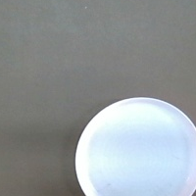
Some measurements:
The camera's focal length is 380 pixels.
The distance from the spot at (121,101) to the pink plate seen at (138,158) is 9 cm.
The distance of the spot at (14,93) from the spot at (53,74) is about 6 cm.
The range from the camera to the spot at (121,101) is 54 cm.
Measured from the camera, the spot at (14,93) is 55 cm away.
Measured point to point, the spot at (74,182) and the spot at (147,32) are 24 cm apart.
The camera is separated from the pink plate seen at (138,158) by 55 cm.
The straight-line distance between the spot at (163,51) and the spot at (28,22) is 19 cm.
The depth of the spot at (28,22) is 54 cm.
